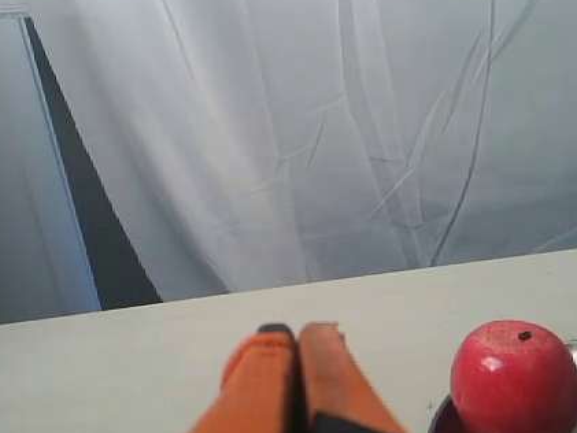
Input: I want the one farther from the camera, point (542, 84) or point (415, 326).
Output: Point (542, 84)
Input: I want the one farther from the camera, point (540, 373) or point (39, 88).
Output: Point (39, 88)
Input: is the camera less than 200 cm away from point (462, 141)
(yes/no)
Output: Yes
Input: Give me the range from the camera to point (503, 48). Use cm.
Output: ~78.1 cm
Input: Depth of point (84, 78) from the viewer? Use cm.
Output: ~84.0 cm
